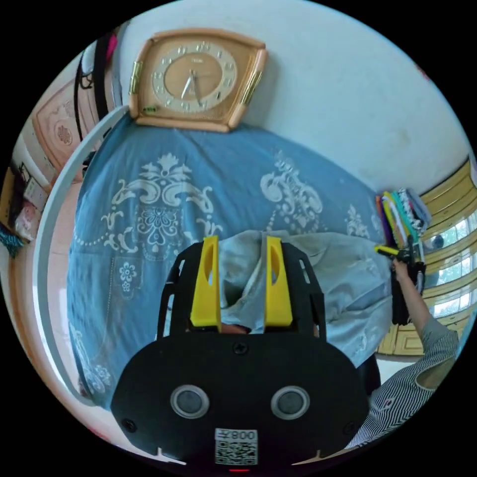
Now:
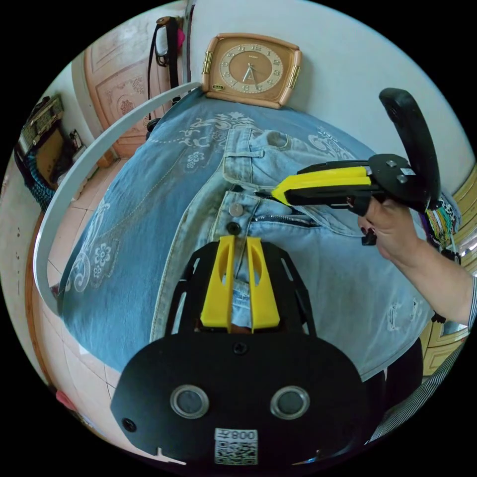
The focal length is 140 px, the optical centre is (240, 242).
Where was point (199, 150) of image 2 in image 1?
[128, 260]
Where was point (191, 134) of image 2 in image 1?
[114, 224]
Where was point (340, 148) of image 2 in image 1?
[300, 184]
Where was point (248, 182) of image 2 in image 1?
hidden
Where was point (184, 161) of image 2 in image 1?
[117, 280]
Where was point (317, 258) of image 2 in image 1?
hidden
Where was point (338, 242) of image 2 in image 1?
hidden
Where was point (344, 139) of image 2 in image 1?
[306, 164]
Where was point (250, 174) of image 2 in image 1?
hidden
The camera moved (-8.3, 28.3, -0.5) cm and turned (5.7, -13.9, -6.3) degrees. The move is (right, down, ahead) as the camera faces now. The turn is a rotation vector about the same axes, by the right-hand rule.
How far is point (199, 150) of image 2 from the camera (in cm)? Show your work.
Same point in image 1: (128, 260)
Lens distortion: too large to triangulate
Depth by eye ≈ 31.1 cm
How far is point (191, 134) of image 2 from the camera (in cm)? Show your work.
Same point in image 1: (114, 224)
Lens distortion: too large to triangulate
Depth by eye ≈ 33.7 cm
